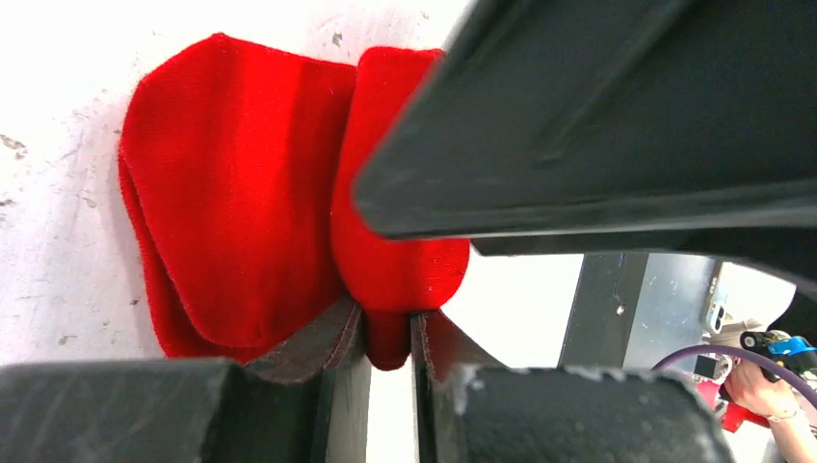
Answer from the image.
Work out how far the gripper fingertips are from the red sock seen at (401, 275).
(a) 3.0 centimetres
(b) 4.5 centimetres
b
